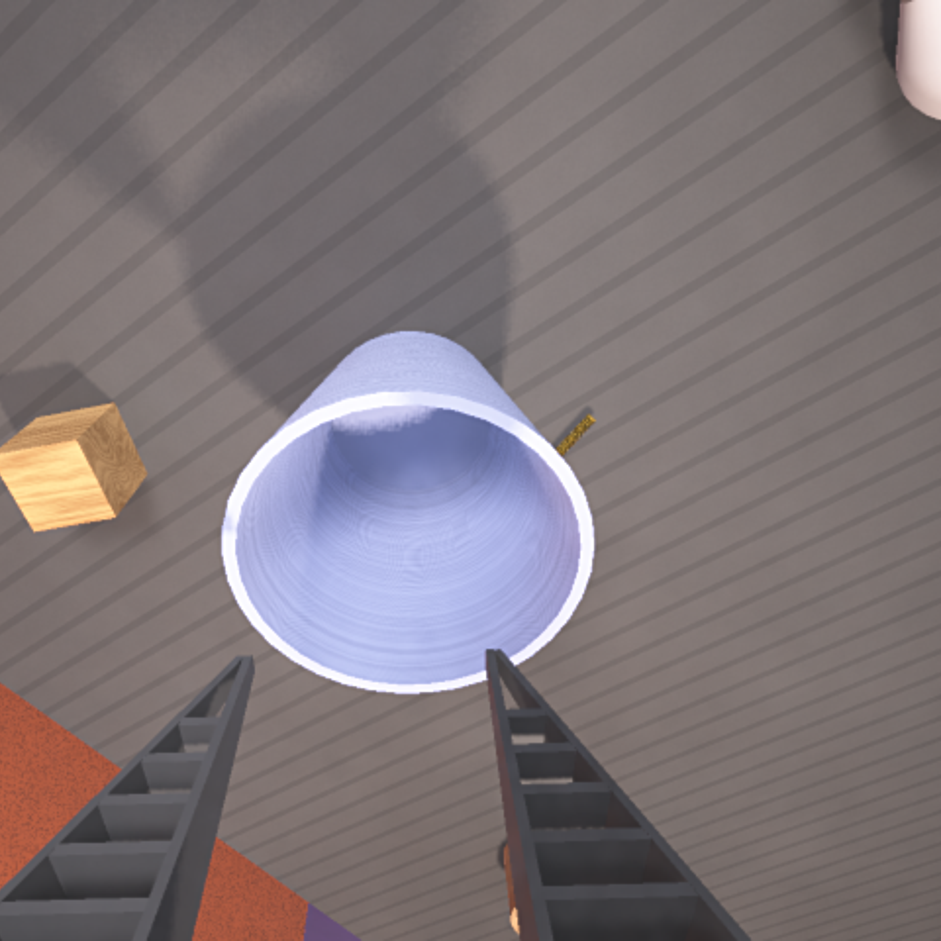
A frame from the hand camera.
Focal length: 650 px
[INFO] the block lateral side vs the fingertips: left
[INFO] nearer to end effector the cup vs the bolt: the cup
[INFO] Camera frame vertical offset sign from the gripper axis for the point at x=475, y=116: up
